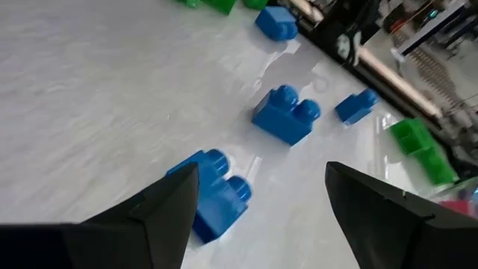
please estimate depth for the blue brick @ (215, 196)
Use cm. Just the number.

19.5

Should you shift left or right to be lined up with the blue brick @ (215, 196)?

left

